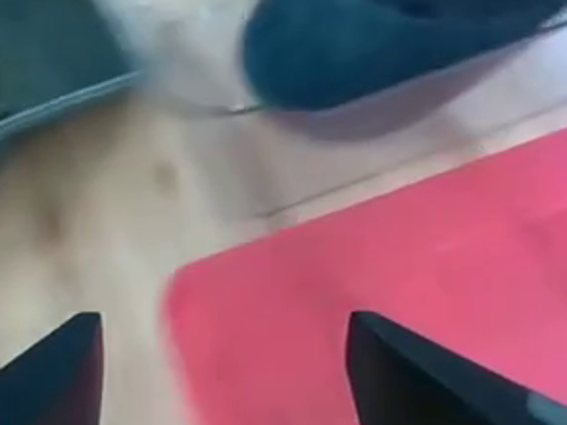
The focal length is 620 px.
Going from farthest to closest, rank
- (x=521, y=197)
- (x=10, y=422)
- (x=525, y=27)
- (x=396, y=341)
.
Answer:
(x=521, y=197) > (x=525, y=27) > (x=396, y=341) > (x=10, y=422)

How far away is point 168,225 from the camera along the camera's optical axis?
32.3 cm

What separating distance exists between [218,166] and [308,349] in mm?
109

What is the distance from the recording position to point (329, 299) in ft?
0.99

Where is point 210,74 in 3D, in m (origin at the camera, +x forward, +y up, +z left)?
(0.365, 0.080, 0.044)

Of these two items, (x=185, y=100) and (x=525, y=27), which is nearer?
(x=525, y=27)

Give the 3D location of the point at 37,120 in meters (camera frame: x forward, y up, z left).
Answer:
(0.343, 0.053, 0.141)

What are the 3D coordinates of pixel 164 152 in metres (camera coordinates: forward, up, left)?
(0.342, 0.033, 0.067)

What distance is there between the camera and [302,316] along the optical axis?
299mm

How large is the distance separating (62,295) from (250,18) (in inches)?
6.64

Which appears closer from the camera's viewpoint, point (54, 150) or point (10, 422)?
point (10, 422)

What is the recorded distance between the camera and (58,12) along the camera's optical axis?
37.9 centimetres

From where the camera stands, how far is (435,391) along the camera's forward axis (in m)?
0.08

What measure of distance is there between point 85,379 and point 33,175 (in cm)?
28.1

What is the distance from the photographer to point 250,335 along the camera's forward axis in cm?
29.6

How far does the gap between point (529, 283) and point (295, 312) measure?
4.19 inches

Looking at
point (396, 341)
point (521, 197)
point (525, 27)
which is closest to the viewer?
point (396, 341)

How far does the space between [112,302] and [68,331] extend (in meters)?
0.22

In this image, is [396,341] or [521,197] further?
[521,197]

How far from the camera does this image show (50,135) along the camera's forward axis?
35.0cm

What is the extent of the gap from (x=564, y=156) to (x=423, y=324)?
0.10 meters

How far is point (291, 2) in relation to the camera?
286mm

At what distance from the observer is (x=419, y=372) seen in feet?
0.28
